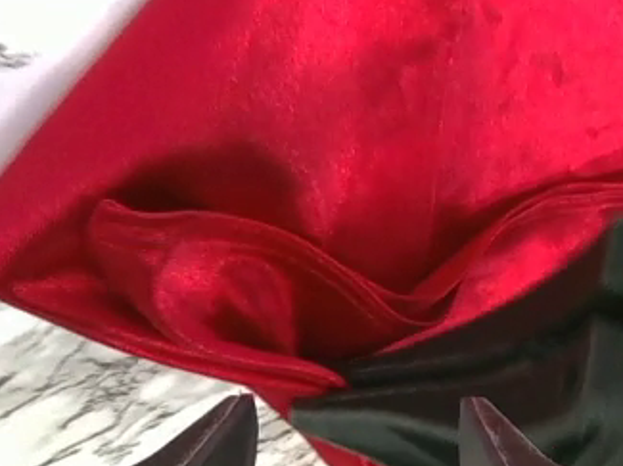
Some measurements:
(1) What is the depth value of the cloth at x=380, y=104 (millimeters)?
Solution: 227 millimetres.
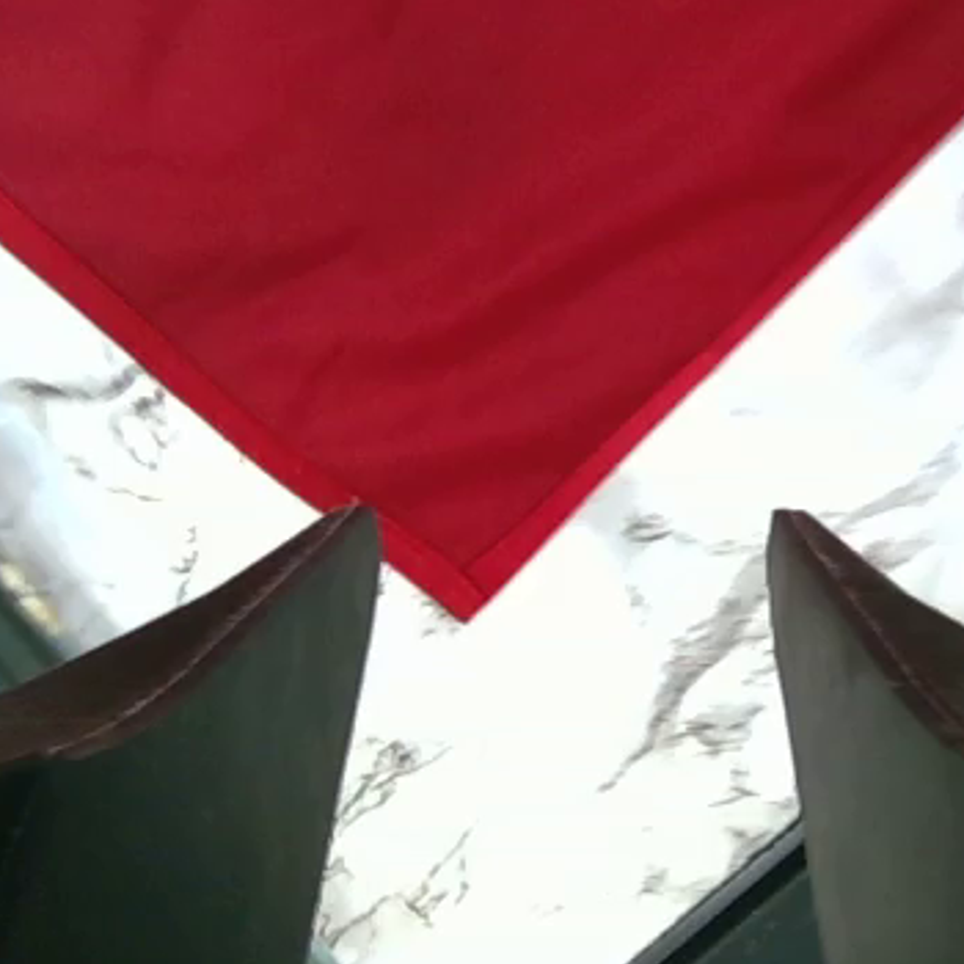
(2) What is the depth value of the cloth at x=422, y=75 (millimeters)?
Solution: 247 millimetres.
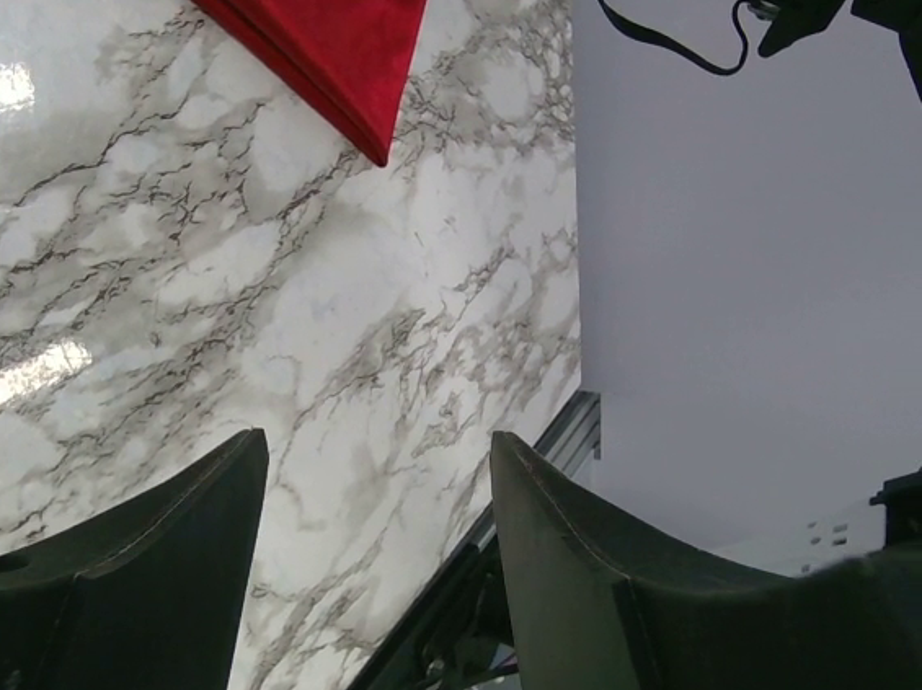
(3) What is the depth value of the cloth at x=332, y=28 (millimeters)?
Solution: 305 millimetres.
